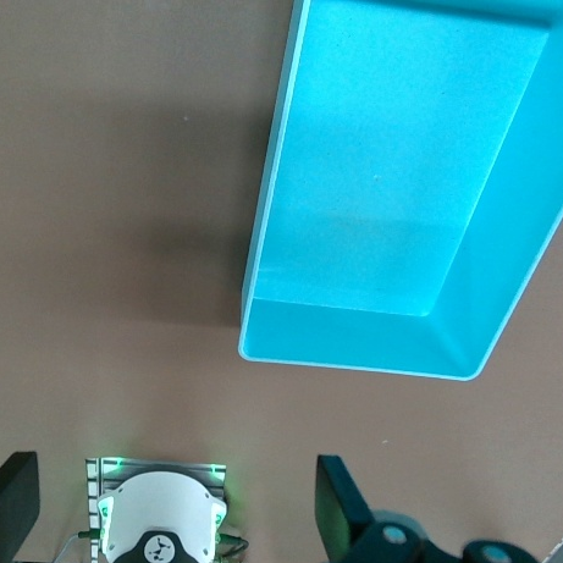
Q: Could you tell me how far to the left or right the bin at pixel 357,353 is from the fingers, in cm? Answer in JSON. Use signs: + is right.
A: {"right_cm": 15.7}
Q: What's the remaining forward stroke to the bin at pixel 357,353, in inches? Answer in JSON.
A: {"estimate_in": 11.9}
